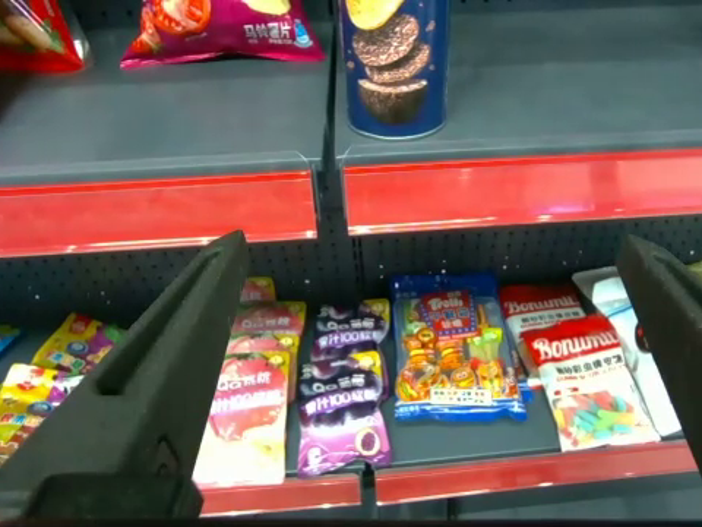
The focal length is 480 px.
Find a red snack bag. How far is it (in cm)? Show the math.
Location: (193, 30)
Opposite edges: (141, 34), (309, 27)
Size in the image = √((309 - 141)² + (34 - 27)²) = 168 px
Physical size ≈ 13.8 cm
Distance from the camera = focal length × physical size / size in the image = 480 × 13.8 / 168 = 39.4 cm
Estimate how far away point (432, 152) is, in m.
0.275
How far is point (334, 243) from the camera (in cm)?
68.9
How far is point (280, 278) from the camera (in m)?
0.725
